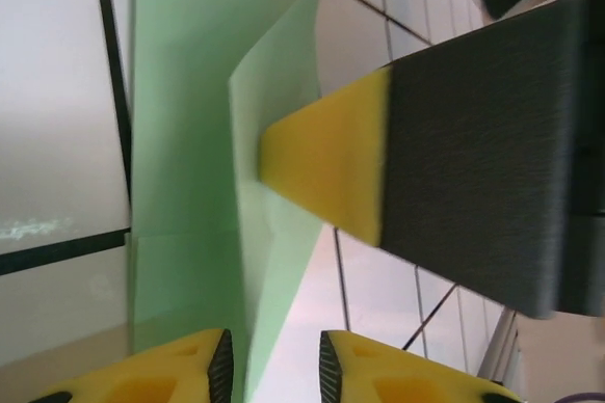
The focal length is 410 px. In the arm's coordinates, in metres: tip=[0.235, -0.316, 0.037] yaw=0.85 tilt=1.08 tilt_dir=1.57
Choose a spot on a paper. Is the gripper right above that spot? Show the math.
Paper: at (220, 247)
Where the gripper would land: (184, 335)
Offset right in the image ≈ 0.014 m
Offset up in the image ≈ 0.024 m
Image right, in the arm's axes = (cos(yaw), sin(yaw)) = (cos(0.85), sin(0.85)) = (0.660, 0.751)
Image up, in the arm's axes = (-sin(yaw), cos(yaw)) = (-0.751, 0.660)
Move = offset right × image right + offset up × image up = 0.014 × (0.660, 0.751) + 0.024 × (-0.751, 0.660) = (-0.009, 0.026) m
New position = tip + move = (0.235, -0.316) + (-0.009, 0.026) = (0.226, -0.290) m
Distance to move = √((-0.009)² + 0.026²) = 0.028 m
Lined up (within 0.02 m)? 0.028 ≥ 0.02, so no
